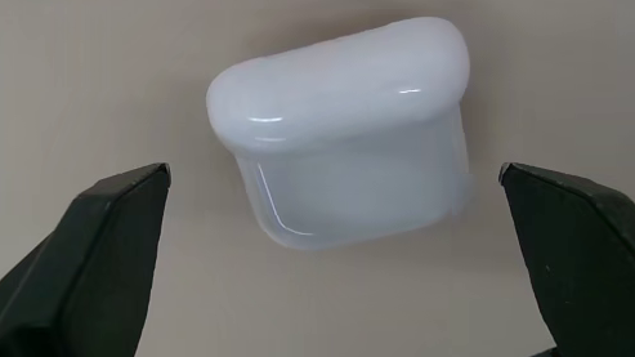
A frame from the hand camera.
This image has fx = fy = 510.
Q: Compute the depth of the white case located at 345,130 in camera coordinates.
A: That's 0.096 metres.
Q: teleop here, will the white case located at 345,130 fit between the pads at 0.025 metres open?
A: No
